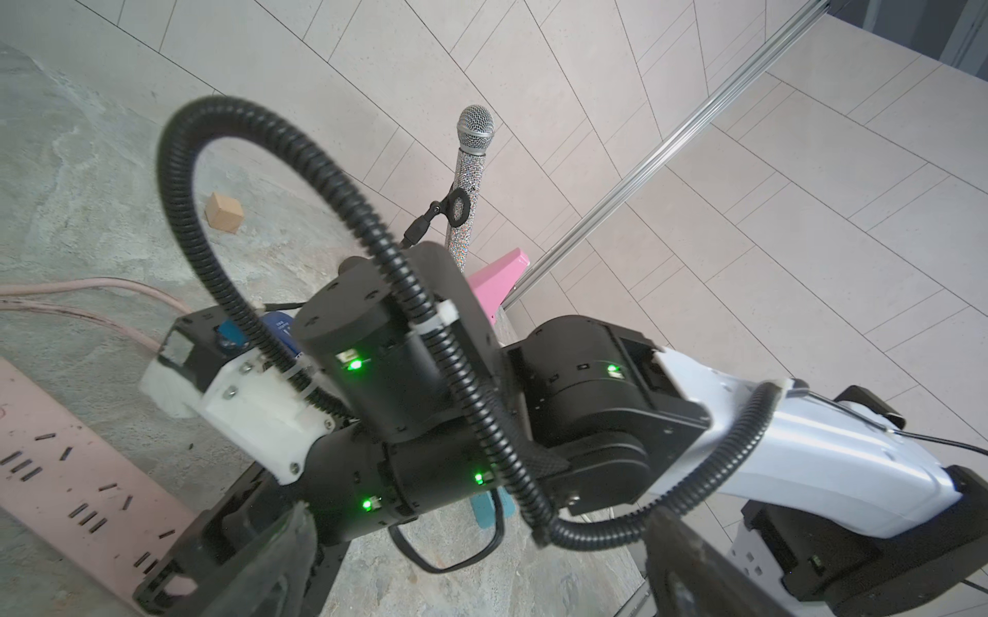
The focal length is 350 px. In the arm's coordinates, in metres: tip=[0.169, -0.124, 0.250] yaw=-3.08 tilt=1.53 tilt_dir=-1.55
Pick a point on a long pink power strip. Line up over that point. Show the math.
Long pink power strip: at (77, 493)
Spot straight below the gripper: below the picture
Gap right in the picture ≈ -0.110 m
Gap up in the picture ≈ 0.073 m
Picture right, in the arm's axes = (cos(yaw), sin(yaw)) = (cos(-3.08), sin(-3.08)) = (-0.998, -0.062)
Picture up, in the arm's axes = (-sin(yaw), cos(yaw)) = (0.062, -0.998)
Move = gap right * picture right + gap up * picture up = -0.110 * (-0.998, -0.062) + 0.073 * (0.062, -0.998) = (0.114, -0.066) m
Goal = tip + move = (0.169, -0.124) + (0.114, -0.066) = (0.283, -0.190) m
Distance to move = sqrt(0.114^2 + (-0.066)^2) = 0.132 m
Lined up to begin with (within 0.02 m)? 0.132 >= 0.02, so no
